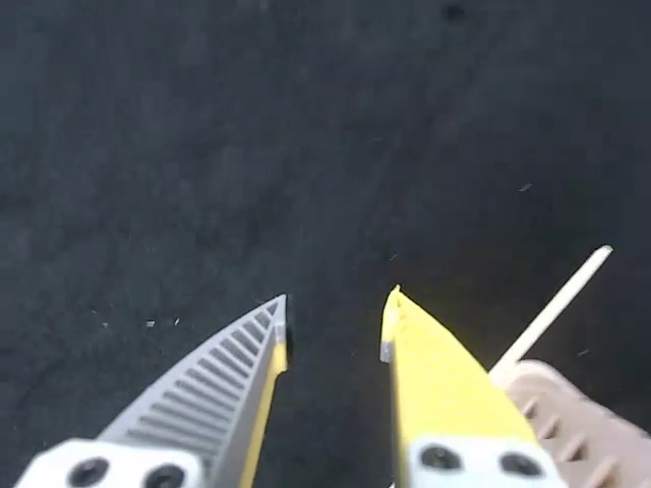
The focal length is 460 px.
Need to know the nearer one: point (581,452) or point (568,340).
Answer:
point (581,452)
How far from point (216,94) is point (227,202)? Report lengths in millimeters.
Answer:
49 millimetres
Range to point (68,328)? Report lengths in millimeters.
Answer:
210 millimetres
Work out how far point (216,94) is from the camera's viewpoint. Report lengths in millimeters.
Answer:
208 millimetres
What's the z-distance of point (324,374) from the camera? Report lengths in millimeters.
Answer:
222 millimetres
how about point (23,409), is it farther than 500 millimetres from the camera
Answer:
nope
